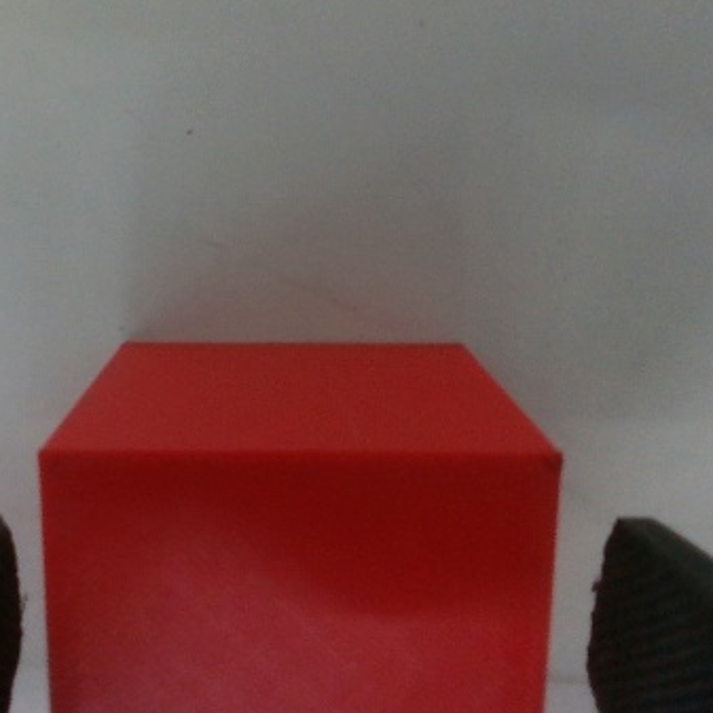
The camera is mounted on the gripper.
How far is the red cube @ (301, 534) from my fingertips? 2.5 cm
